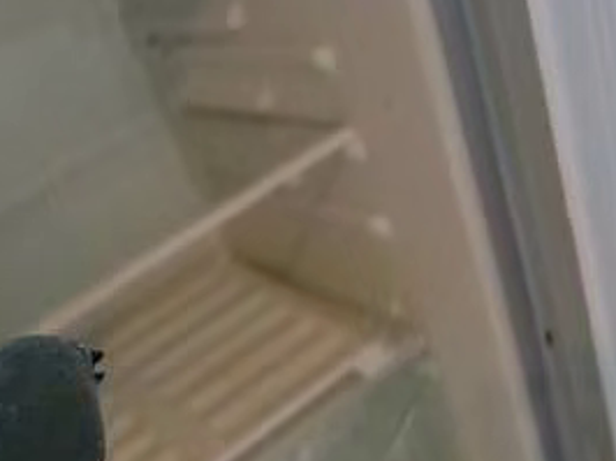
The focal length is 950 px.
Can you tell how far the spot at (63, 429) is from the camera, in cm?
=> 9.0 cm.
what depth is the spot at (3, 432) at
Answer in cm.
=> The spot at (3, 432) sits about 7.5 cm away.
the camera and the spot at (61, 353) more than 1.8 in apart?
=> Yes
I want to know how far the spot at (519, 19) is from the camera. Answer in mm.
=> It's roughly 508 mm from the lens.
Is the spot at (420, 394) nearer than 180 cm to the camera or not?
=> Yes
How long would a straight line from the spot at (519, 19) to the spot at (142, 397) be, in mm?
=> About 392 mm.
